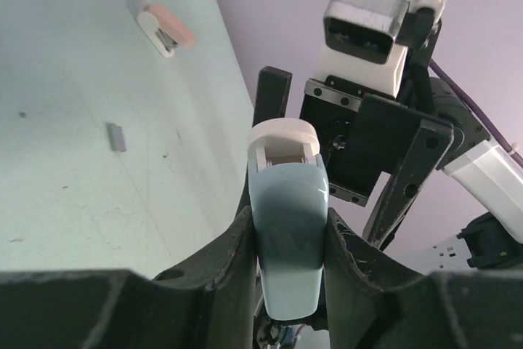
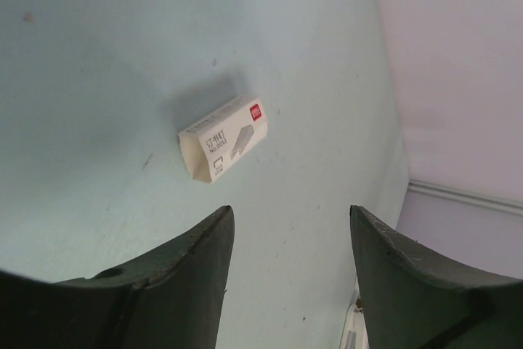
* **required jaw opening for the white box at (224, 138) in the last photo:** 3 cm
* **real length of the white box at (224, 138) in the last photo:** 6 cm
